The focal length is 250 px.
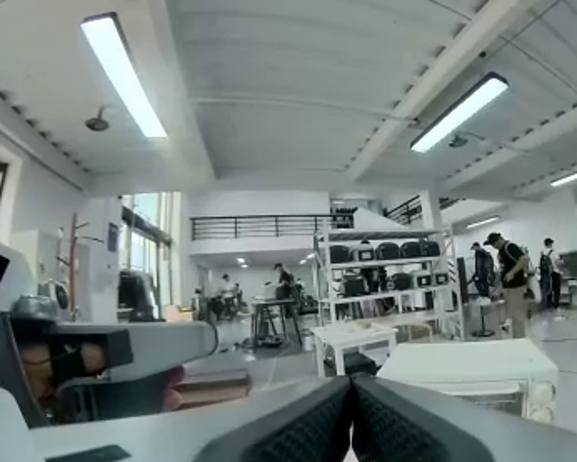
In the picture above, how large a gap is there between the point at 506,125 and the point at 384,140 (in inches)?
64.76

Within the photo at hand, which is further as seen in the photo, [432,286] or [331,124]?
[432,286]

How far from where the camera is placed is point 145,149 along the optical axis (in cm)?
294.3

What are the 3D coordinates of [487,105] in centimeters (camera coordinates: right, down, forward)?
(203.8, -142.5, 200.6)

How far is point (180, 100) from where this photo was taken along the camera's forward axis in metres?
1.933

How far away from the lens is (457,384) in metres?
0.406

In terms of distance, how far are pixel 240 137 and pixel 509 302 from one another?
13.695ft

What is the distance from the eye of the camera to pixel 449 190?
12.651 ft

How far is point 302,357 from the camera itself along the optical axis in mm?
3197

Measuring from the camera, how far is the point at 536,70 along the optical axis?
4.514 ft

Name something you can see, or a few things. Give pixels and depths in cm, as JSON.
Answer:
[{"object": "toaster oven", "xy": [474, 372], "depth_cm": 40.2}]

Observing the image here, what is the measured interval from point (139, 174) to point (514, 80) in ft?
14.898

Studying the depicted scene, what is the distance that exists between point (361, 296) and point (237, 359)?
198.8cm

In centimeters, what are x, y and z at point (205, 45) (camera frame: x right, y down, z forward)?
(-65.9, -133.0, 165.9)

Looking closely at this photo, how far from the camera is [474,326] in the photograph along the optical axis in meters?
3.521

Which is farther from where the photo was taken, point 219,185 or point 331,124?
point 219,185

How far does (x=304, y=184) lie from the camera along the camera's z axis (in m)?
3.658

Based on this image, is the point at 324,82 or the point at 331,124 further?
the point at 331,124
